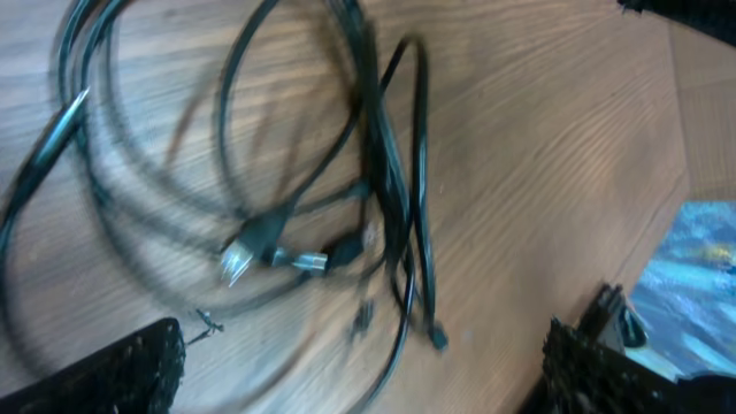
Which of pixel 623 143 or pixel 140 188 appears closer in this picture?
pixel 140 188

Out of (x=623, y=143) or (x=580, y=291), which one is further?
(x=623, y=143)

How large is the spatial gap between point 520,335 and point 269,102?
0.298 m

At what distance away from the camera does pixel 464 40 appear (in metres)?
0.298

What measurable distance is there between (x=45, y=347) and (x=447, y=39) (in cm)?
29.8

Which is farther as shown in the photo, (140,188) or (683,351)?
(683,351)

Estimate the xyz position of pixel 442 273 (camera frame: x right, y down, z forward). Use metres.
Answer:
(0.055, 0.049, 0.281)

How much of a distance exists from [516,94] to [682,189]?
0.524 meters

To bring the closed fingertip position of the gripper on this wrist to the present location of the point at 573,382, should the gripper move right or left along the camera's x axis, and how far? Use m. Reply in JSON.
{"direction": "right", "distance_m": 0.046}

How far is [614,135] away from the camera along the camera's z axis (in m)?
0.474

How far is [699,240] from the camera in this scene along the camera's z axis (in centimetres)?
72.1

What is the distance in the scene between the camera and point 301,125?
0.212 m

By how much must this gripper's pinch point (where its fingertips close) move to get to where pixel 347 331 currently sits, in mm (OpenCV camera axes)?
(-12, 43, 136)

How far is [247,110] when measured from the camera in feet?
0.635

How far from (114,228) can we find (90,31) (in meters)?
0.082

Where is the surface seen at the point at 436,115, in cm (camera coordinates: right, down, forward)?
(5.0, -6.8, 27.8)

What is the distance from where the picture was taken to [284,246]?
0.675ft

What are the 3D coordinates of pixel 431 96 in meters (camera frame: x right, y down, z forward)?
(0.046, -0.082, 0.275)

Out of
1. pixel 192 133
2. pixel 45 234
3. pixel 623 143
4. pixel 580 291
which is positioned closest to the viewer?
pixel 45 234

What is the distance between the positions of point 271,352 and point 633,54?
0.599 metres

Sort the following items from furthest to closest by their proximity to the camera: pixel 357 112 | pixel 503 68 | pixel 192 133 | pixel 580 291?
pixel 580 291 → pixel 503 68 → pixel 357 112 → pixel 192 133

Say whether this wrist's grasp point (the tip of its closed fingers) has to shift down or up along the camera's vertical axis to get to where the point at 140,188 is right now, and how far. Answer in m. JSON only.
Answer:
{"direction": "up", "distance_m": 0.042}

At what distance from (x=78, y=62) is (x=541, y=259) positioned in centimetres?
37.7

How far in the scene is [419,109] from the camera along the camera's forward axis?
0.878 ft

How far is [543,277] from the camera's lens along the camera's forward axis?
37.0 centimetres

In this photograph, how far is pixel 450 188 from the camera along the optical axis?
0.941 ft

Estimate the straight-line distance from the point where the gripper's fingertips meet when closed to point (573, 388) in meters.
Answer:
0.049
